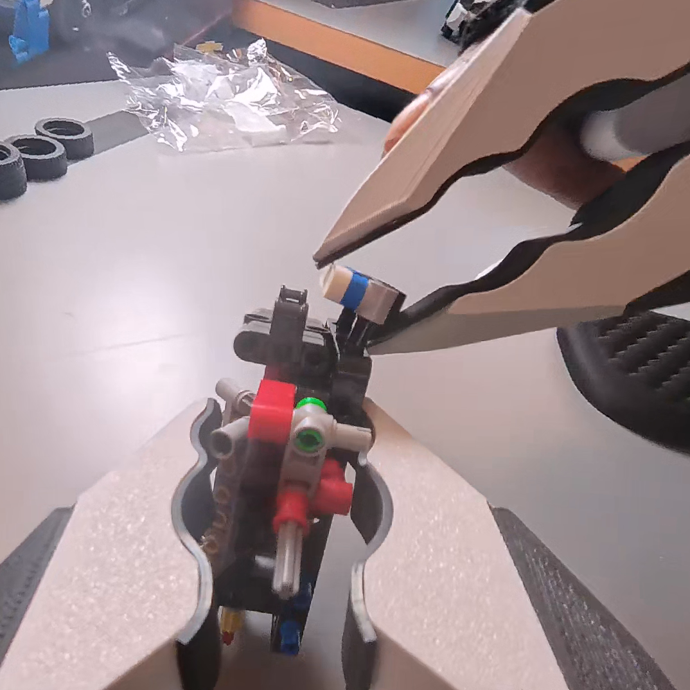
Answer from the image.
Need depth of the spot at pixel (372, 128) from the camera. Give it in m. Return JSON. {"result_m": 0.659}
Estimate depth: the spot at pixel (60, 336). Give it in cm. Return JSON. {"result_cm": 26.7}
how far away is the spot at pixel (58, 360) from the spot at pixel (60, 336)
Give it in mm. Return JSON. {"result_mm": 18}
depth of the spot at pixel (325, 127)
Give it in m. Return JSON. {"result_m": 0.583}
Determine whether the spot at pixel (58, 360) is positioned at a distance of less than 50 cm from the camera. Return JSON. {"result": true}
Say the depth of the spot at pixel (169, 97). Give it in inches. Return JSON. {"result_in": 21.4}
